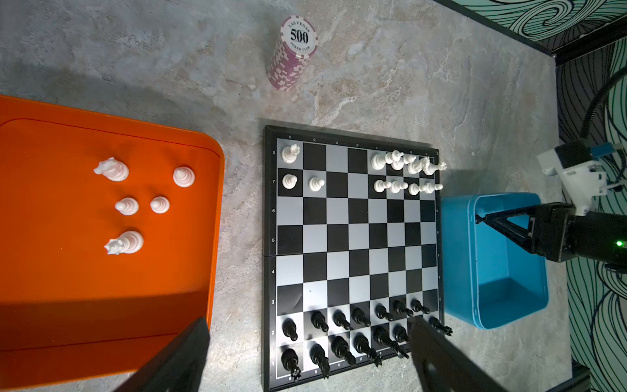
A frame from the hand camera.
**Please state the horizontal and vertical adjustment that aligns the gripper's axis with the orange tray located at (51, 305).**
22.4 cm to the left, 7.4 cm down.

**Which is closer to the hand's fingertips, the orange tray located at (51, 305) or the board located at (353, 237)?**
The board.

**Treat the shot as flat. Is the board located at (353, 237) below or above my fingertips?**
Above.

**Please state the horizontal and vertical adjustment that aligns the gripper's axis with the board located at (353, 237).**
6.1 cm to the right, 8.3 cm down.

